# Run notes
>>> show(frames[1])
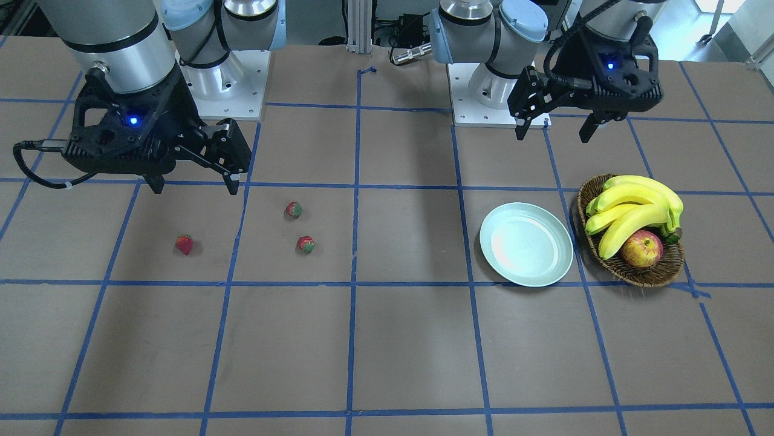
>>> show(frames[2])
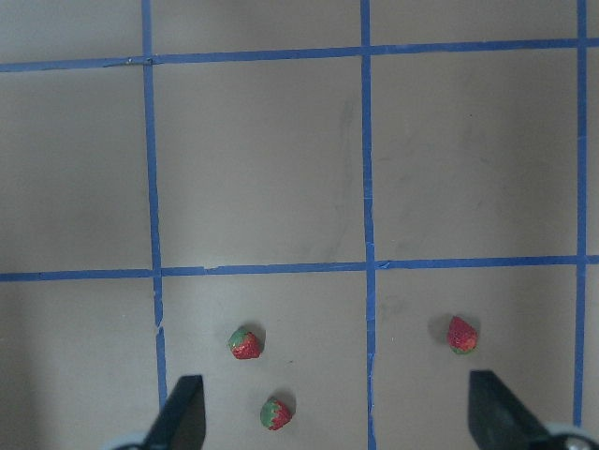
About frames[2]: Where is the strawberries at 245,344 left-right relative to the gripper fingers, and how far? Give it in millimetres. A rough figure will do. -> Left: 75mm
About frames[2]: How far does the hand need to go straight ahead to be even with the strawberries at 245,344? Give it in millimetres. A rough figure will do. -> 302mm
